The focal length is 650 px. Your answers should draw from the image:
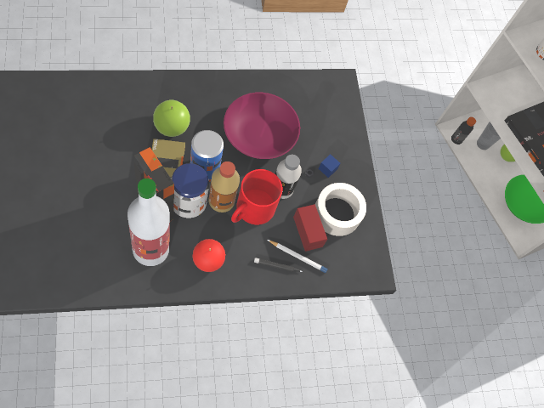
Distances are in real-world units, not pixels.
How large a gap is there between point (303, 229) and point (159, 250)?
30.8 cm

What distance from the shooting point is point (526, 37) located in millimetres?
1955

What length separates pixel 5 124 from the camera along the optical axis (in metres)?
1.41

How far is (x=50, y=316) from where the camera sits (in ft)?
6.38

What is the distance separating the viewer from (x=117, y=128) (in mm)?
1445

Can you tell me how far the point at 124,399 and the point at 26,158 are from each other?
0.84 m

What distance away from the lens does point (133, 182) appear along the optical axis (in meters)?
1.40

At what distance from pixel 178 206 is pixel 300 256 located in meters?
0.28

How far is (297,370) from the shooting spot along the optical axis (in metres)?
1.99

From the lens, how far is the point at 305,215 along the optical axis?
1371 mm

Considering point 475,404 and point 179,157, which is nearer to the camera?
point 179,157

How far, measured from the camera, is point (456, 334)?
6.946 ft

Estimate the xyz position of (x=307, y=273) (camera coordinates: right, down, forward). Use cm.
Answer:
(7.4, 14.6, 137.1)

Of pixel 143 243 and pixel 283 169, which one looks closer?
pixel 143 243

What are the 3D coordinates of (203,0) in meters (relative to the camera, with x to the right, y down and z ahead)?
(-0.268, -0.797, 2.528)

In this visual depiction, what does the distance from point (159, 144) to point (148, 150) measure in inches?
7.12
